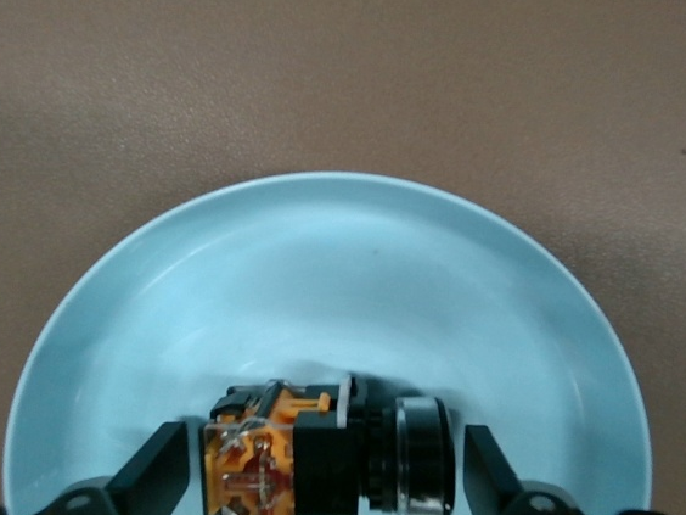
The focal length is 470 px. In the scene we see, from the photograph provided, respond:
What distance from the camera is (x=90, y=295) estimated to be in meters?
0.132

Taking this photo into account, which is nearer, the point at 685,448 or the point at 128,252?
the point at 128,252

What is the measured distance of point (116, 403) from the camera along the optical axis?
144 millimetres

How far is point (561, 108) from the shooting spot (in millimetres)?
141

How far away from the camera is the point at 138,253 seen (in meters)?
0.132

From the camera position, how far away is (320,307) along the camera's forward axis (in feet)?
0.470

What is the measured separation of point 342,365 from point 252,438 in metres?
0.035

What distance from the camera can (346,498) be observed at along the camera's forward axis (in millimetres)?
123

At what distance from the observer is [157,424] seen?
5.77 inches

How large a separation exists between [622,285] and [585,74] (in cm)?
6.6

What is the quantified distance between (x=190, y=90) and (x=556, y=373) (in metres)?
0.140

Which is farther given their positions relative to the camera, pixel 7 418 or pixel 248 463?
pixel 7 418

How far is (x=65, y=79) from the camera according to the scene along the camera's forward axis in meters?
0.141

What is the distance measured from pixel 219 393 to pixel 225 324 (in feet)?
0.074

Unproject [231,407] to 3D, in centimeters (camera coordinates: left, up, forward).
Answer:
(3.1, -4.2, 13.2)

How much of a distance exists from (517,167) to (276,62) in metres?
0.078

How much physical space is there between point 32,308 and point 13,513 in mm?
58

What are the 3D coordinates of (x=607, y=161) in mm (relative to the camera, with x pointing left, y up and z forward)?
(-81, 30, 143)

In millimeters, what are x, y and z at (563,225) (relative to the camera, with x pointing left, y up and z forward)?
(-69, 10, 145)

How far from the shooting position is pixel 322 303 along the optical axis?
0.143 meters
